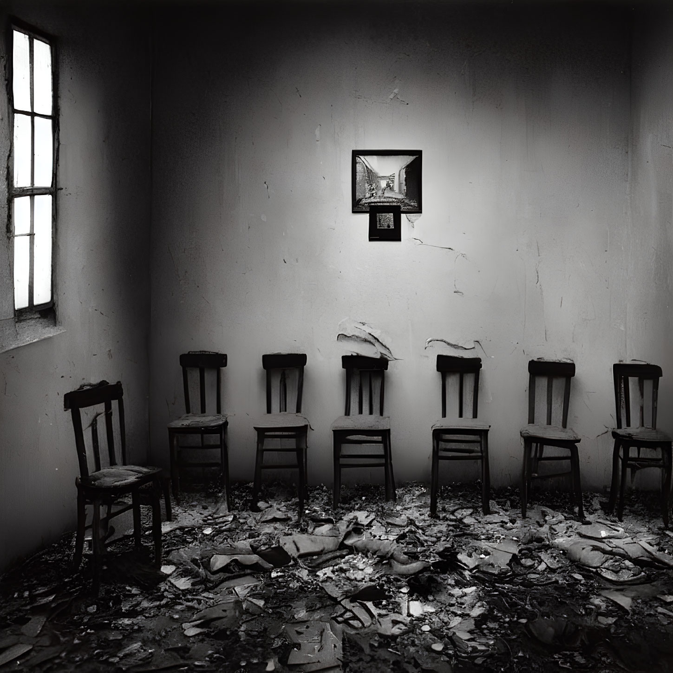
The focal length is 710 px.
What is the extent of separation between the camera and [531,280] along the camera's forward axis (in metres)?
4.82

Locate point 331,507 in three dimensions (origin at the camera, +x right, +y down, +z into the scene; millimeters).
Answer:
(-32, 1085, 4535)

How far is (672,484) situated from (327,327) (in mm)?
2442

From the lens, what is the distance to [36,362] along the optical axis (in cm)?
364

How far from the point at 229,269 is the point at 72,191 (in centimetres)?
125

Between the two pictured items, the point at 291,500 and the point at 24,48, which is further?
the point at 291,500

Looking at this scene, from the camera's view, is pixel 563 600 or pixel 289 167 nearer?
pixel 563 600

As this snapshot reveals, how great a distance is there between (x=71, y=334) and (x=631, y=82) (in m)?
3.83

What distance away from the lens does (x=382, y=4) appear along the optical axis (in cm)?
469

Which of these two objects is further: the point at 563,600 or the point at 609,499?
the point at 609,499

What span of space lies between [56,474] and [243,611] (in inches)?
52.8

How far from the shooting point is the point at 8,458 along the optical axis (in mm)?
3420

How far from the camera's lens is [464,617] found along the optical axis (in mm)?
3172

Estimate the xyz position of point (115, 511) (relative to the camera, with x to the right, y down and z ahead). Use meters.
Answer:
(-1.30, 1.03, 4.22)

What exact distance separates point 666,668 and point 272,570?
1.83 metres

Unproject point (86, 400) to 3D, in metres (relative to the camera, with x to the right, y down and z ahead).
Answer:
(-1.26, 0.32, 3.60)

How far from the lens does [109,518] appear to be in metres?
3.54

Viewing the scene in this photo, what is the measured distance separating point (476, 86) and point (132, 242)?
98.2 inches

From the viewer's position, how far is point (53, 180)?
385 cm

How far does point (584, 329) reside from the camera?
4.80m

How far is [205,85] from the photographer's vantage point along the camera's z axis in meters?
4.85
